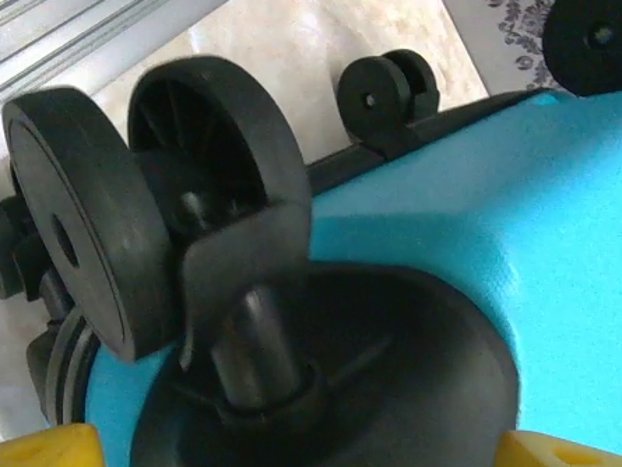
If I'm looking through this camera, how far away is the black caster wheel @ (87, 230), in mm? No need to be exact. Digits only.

89

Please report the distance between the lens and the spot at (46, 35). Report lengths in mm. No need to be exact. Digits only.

288

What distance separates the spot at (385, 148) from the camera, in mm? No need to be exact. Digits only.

226

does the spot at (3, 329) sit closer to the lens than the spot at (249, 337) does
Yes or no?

No

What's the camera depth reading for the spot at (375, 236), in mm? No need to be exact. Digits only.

146

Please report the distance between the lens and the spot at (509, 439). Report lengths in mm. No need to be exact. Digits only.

88

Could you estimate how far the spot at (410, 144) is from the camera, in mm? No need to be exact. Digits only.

230

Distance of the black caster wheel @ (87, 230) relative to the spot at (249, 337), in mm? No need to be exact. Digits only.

35

